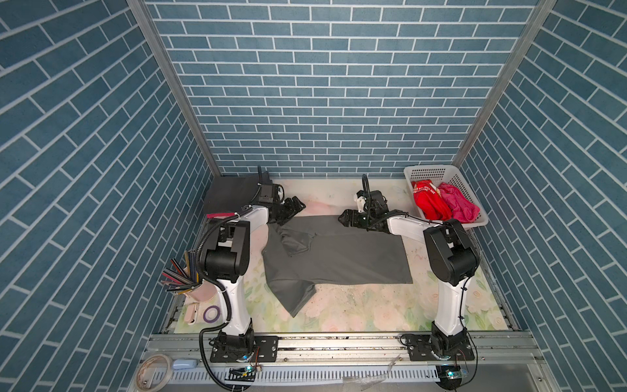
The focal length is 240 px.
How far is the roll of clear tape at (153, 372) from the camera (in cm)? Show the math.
Opposite edges: (135, 372), (171, 372)
Actual span ~ 10.5 cm
Span in pixels = 171 - 135 = 36 px
Depth = focal length * actual span / span in pixels = 240 * 10.5 / 36 = 70.0 cm
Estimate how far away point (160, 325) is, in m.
0.828
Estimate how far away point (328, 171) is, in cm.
124.6
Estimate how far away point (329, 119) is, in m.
1.012
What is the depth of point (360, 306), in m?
0.841
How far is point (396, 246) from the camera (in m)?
0.989
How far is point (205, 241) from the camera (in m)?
0.490
